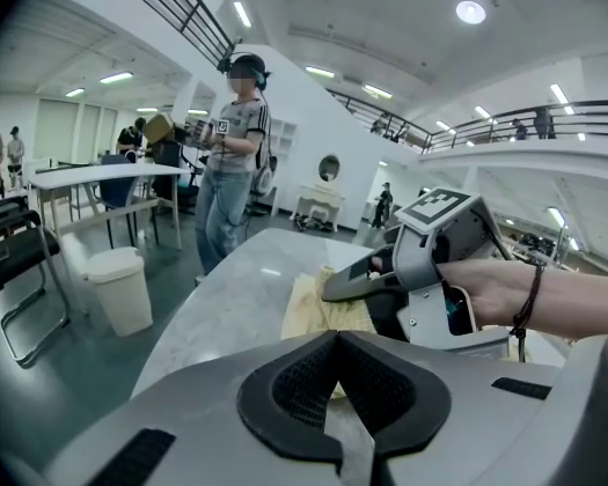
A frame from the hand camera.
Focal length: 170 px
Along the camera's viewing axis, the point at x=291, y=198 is 3.818 m out.
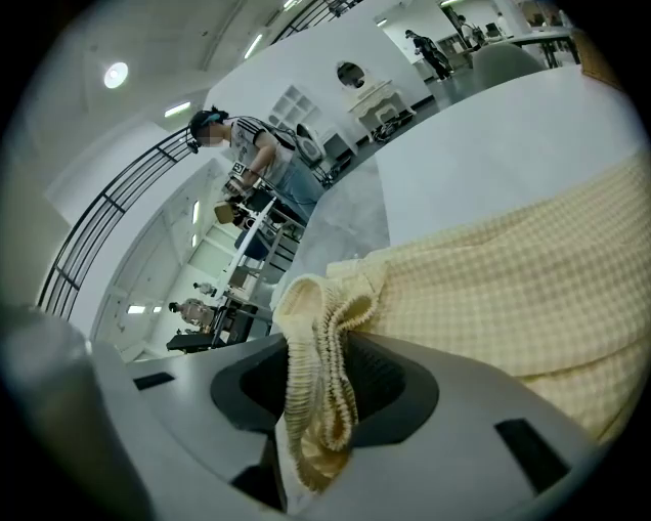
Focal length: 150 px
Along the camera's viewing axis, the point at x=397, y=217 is 0.177 m out.
